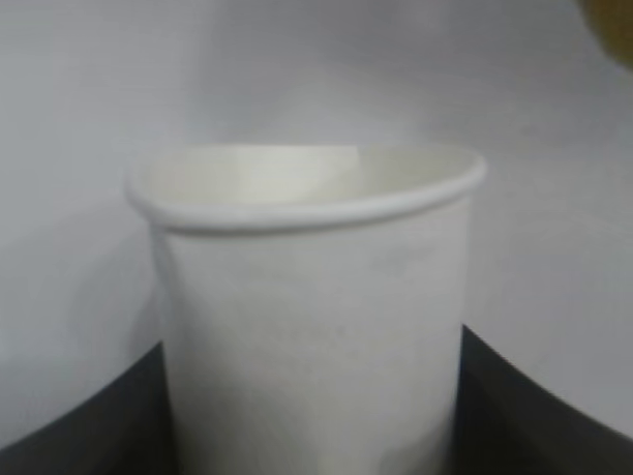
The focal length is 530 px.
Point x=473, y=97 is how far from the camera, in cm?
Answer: 15.6 centimetres
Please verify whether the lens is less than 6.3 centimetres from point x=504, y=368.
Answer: no
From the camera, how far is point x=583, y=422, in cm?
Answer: 7.7 centimetres
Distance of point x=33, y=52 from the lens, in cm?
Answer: 17.0 centimetres
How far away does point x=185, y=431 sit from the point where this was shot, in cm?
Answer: 9.8 centimetres
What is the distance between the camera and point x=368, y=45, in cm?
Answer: 15.9 centimetres
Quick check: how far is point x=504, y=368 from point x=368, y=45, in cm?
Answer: 10.5 centimetres
